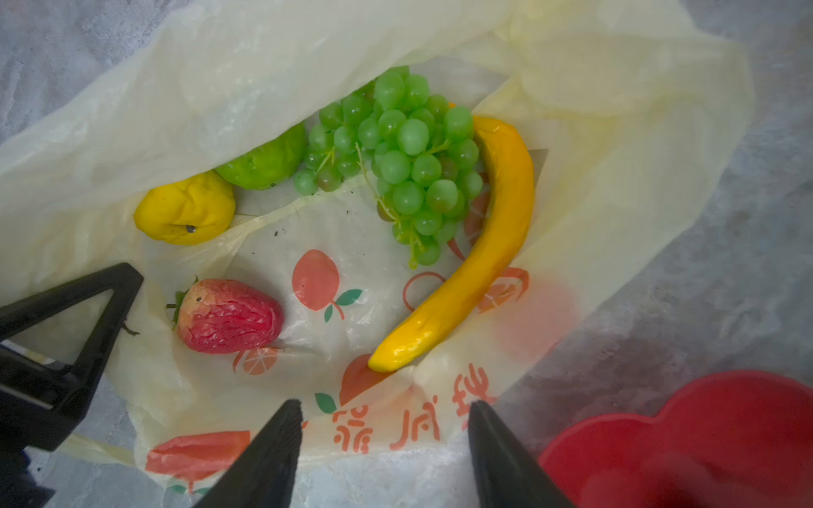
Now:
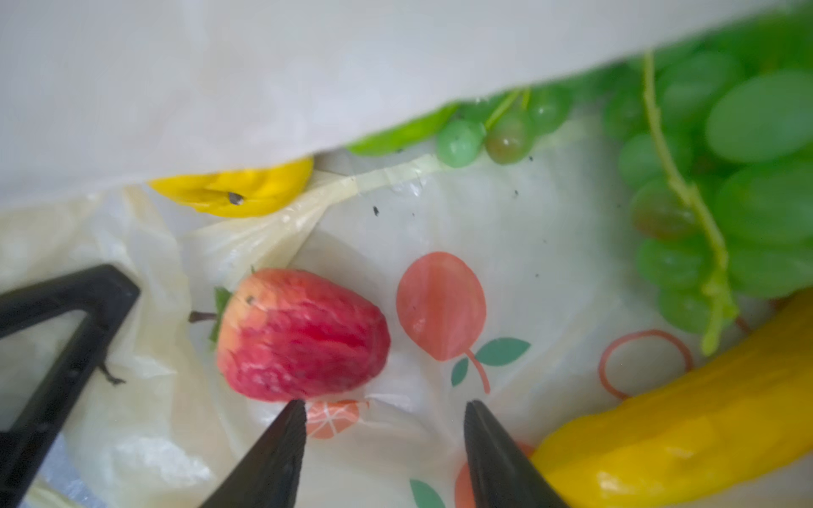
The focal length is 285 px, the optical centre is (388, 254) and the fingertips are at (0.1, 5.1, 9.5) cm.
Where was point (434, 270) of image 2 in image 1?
[310, 260]
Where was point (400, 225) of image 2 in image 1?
[290, 239]
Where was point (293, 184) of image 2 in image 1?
[224, 217]
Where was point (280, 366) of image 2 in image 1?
[218, 334]
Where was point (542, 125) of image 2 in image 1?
[344, 171]
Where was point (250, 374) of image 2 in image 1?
[200, 339]
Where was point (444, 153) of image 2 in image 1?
[298, 188]
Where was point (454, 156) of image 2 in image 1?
[302, 189]
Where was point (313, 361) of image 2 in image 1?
[237, 332]
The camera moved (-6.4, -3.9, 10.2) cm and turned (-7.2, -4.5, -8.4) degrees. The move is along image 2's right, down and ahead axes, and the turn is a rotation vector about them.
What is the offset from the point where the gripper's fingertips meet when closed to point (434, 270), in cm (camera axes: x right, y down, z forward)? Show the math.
Match in image 1: (310, 260)
Lens distortion: small
Without the rotation = (310, 260) rotated by (7.2, 4.5, 8.4) degrees = (336, 215)
Disparity in x = 336 − 434 = -98 px
Pixels from centre = 336 − 388 = -52 px
Depth = (focal length × move right − pixels from centre × move ahead) / disparity = (285 × (-6.4) − (-52) × 10.2) / (-98) = (-1824 − (-530.4)) / (-98) = -1293.6 / (-98) = 13.2 cm
Right of the camera = (x − centre x) × depth / focal length = (434 − 388) × 13.2 / 285 = 2.1 cm
Down from the camera = (y − centre y) × depth / focal length = (270 − 254) × 13.2 / 285 = 0.7 cm
From the fingertips = (right, down, depth) − fingertips = (2.1, 0.7, 13.2) − (0.1, 5.1, 9.5) = (2.0, -4.4, 3.7) cm
Between the fingers? no
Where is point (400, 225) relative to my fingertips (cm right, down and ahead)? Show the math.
Match in image 1: (290, 239)
Lens distortion: small
Without the rotation = (290, 239) rotated by (7.2, 4.5, 8.4) degrees = (319, 191)
Disparity in x = 319 − 400 = -81 px
Pixels from centre = 319 − 388 = -69 px
Depth = (focal length × move right − pixels from centre × move ahead) / disparity = (285 × (-6.4) − (-69) × 10.2) / (-81) = (-1824 − (-703.8)) / (-81) = -1120.2 / (-81) = 13.8 cm
Right of the camera = (x − centre x) × depth / focal length = (400 − 388) × 13.8 / 285 = 0.6 cm
Down from the camera = (y − centre y) × depth / focal length = (225 − 254) × 13.8 / 285 = -1.4 cm
From the fingertips = (right, down, depth) − fingertips = (0.6, -1.4, 13.8) − (0.1, 5.1, 9.5) = (0.5, -6.5, 4.3) cm
Between the fingers? no
